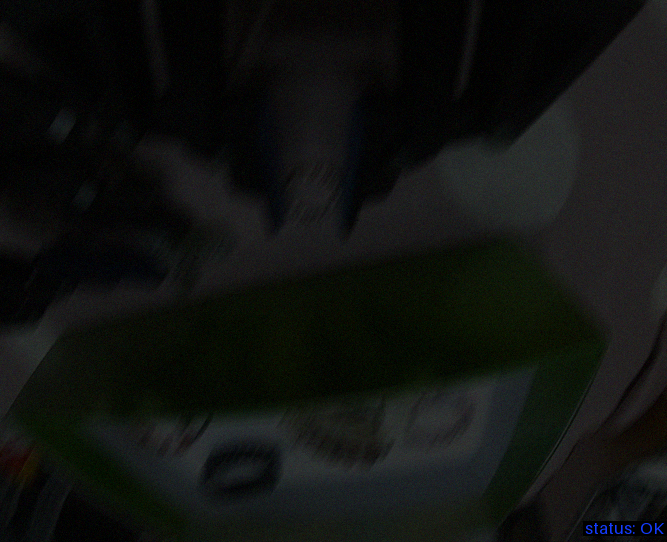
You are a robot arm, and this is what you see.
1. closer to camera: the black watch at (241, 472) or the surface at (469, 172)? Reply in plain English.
The surface at (469, 172) is closest.
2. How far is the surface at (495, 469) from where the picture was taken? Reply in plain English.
About 18.0 cm from the camera.
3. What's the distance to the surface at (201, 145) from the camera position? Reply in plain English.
Roughly 7.4 cm.
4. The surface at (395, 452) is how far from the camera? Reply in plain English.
Around 22.3 cm.
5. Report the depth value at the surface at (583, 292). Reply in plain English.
Looks like 15.3 cm.
